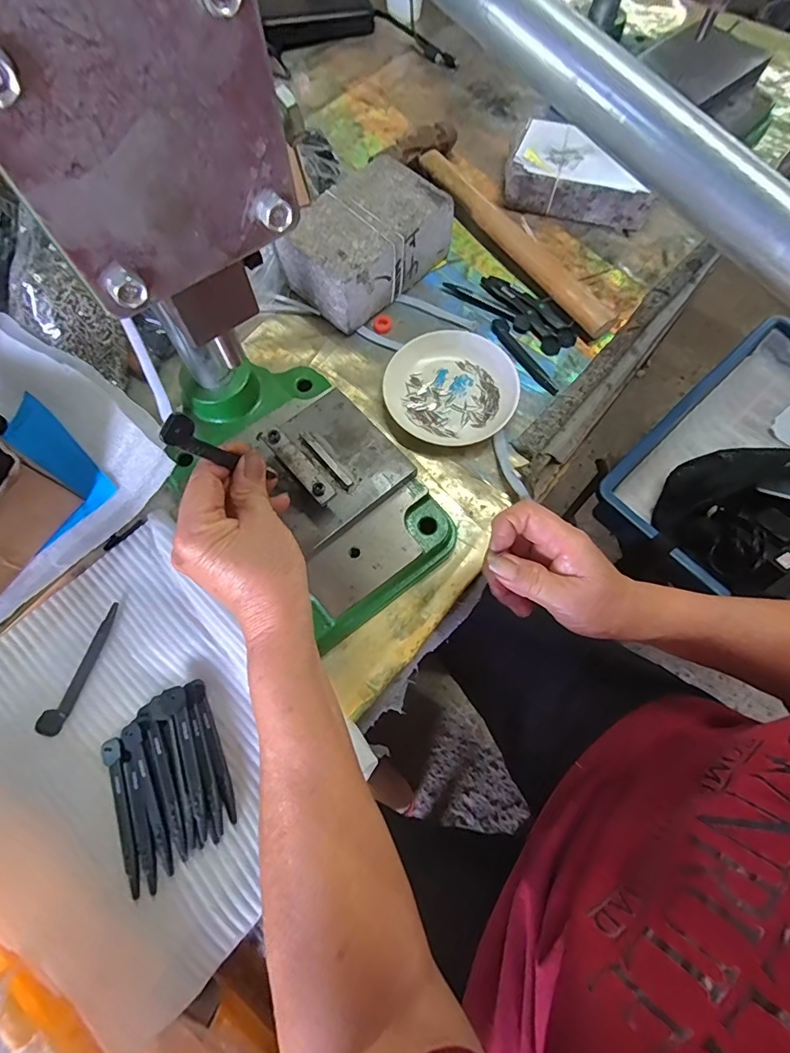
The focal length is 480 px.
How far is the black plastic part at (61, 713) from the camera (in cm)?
36.0
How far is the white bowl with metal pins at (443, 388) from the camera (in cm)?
43.8
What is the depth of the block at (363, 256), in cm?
47.3
